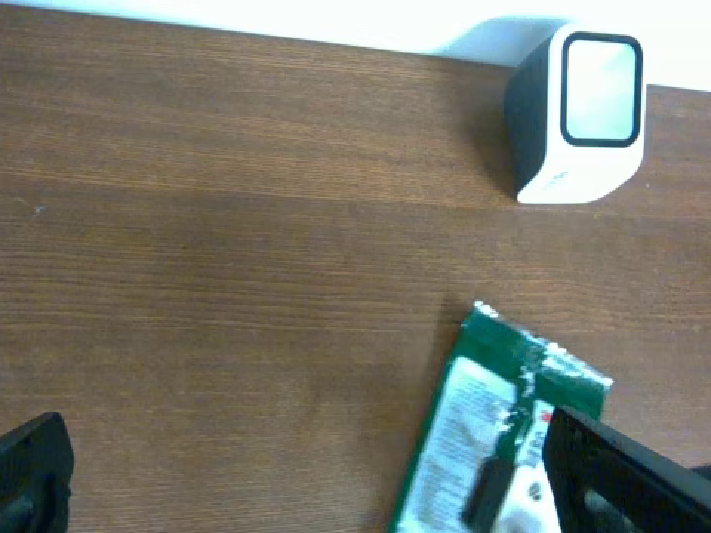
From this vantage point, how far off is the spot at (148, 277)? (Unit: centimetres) 33 centimetres.
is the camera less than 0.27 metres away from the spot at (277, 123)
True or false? False.
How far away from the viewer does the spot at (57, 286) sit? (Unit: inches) 12 inches.
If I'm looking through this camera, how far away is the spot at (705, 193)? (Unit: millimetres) 503 millimetres.
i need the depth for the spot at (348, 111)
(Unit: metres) 0.41 metres.
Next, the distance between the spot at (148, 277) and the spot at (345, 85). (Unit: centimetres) 23 centimetres.
